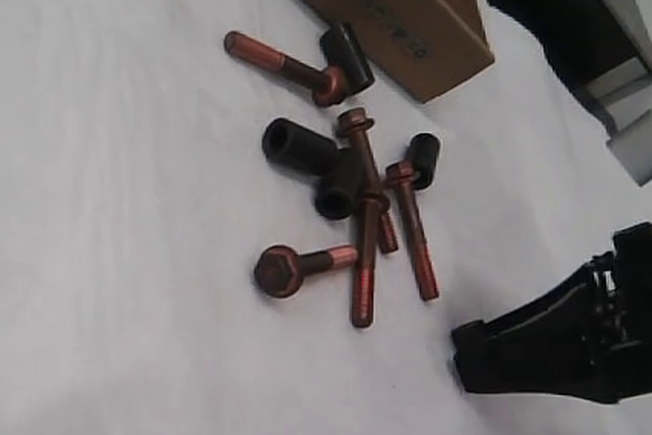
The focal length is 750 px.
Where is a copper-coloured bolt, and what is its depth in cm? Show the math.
Position in the image: (398, 173)
Edge pixels: (397, 162), (425, 300)
Apparent size = sqrt((425 - 397)^2 + (300 - 162)^2) = 141 px
Physical size ≈ 7.4 cm
Distance from the camera = focal length * physical size / apparent size = 750 * 7.4 / 141 = 39.4 cm
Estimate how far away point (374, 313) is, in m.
0.351
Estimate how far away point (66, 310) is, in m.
0.222
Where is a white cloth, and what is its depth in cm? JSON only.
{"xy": [25, 201], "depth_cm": 22.5}
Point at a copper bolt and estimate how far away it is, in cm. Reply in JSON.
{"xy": [354, 121], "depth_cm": 37.5}
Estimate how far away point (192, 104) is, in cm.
30.2
